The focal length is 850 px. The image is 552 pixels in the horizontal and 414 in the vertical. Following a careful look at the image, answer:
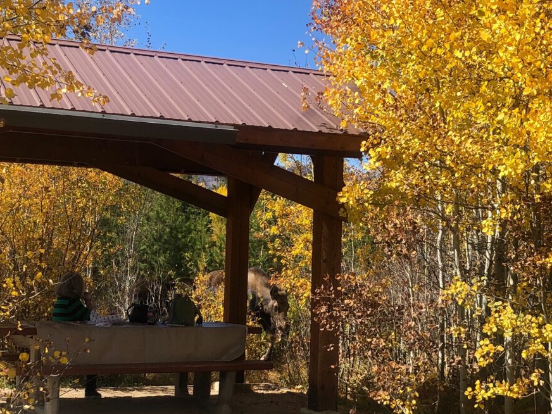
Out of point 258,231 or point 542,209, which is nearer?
point 542,209

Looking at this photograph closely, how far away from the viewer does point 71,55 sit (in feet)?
32.3

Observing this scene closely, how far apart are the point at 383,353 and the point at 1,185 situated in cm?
936

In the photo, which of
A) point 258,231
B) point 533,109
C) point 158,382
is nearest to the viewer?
point 533,109

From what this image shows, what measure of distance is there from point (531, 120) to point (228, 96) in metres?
4.15

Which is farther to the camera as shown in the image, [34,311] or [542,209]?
[34,311]

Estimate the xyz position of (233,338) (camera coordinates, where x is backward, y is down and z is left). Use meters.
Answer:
(-9.58, 1.51, 0.48)

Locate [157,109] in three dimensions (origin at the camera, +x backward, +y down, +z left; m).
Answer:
(-8.51, -0.94, 1.16)

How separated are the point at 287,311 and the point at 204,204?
9.82ft

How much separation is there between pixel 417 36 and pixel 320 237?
9.15 ft

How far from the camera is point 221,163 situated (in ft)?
30.2

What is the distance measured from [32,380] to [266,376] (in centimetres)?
899

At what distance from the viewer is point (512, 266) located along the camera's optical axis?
22.7 feet

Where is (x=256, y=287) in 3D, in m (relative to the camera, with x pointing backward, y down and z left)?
(-15.61, 1.50, 0.36)

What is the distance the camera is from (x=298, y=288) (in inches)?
536

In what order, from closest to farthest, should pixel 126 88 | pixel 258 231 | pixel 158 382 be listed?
pixel 126 88
pixel 158 382
pixel 258 231

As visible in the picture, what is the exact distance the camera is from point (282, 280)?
1417 cm

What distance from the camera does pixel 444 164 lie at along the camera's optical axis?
7.18 meters

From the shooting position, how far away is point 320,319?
8.37m

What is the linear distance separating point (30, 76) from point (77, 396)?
759 cm

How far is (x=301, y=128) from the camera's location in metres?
9.00

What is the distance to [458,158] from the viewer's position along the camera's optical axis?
6.96 m
